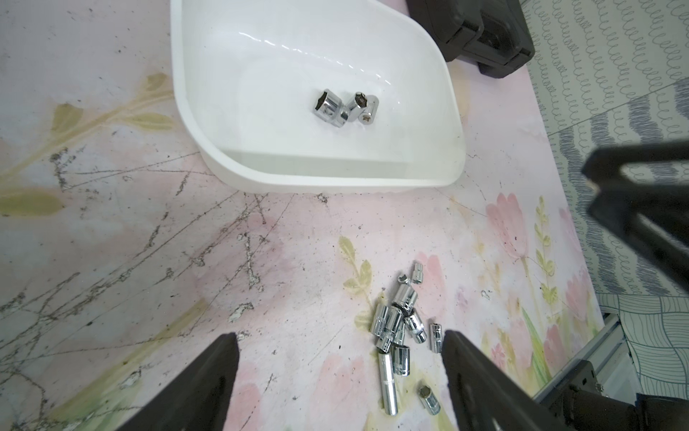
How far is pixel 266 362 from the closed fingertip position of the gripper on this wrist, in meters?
0.12

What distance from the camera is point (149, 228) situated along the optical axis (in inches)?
6.43

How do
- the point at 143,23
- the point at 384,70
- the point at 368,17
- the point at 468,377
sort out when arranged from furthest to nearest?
the point at 384,70
the point at 368,17
the point at 143,23
the point at 468,377

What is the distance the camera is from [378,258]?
0.25 metres

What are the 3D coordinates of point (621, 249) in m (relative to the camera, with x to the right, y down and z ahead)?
(0.594, 0.078, 0.509)

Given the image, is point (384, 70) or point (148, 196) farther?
point (384, 70)

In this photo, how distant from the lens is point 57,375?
0.427 ft

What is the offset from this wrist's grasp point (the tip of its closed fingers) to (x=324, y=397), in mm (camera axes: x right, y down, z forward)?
(-13, 90, 99)

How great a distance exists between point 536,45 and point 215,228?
0.82 m

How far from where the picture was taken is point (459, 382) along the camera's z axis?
84 mm

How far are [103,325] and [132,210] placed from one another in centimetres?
6.7

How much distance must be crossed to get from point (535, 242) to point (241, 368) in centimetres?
47.8

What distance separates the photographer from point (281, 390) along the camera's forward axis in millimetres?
180

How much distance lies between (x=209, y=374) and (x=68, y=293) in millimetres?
131

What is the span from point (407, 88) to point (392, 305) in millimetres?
236

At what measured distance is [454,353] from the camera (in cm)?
8.8

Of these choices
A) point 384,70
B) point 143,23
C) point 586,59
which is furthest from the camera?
point 586,59

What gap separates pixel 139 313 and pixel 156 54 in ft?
0.59

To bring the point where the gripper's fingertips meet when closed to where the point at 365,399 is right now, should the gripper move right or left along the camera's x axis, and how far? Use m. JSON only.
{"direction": "right", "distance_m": 0.022}

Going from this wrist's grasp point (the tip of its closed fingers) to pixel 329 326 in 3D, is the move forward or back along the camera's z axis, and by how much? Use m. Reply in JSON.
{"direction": "forward", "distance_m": 0.114}

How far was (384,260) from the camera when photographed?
0.25 m

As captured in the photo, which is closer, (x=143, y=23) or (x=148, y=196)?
(x=148, y=196)

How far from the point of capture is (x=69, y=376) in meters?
0.13

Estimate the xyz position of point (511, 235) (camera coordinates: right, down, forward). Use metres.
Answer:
(0.272, 0.037, 0.383)

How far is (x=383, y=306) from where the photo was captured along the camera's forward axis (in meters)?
0.23

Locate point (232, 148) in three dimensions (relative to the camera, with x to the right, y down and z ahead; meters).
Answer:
(-0.090, -0.048, 0.200)
